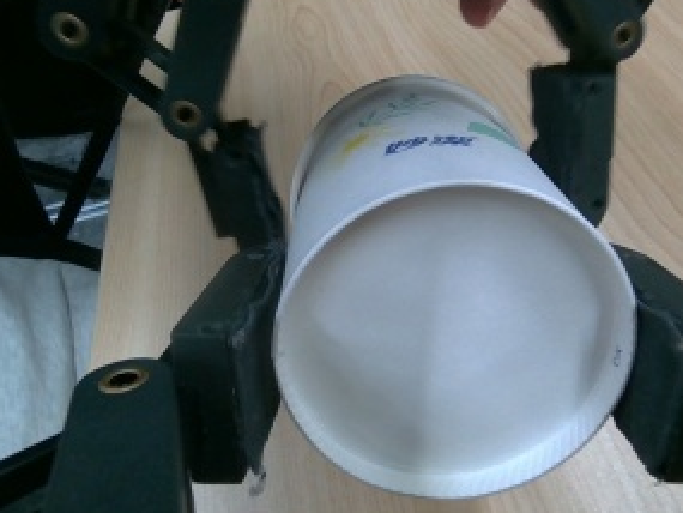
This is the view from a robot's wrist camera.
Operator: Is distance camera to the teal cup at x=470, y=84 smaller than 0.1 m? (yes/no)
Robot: teal cup not found
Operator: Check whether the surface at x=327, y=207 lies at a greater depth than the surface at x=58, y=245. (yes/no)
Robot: no
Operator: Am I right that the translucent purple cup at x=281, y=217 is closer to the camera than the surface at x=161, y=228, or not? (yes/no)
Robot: no translucent purple cup visible
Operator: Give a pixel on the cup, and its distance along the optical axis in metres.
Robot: x=449, y=334, 0.076 m
